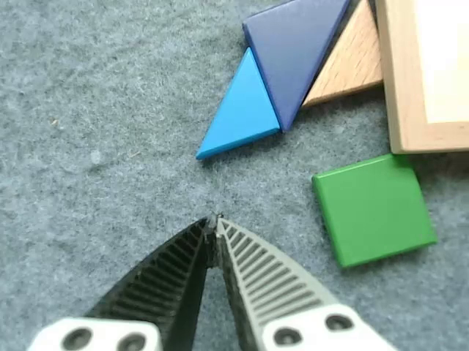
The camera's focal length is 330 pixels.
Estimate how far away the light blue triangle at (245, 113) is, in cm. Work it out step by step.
Real size ~ 2.4 cm
Endpoints: (221, 102), (278, 130)
Apparent size = sqrt((278 - 221)**2 + (130 - 102)**2) = 64 px
Depth = focal length * real size / apparent size = 330 * 2.4 / 64 = 12.4 cm
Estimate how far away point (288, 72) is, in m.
0.125
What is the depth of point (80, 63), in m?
0.143
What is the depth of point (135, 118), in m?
0.139
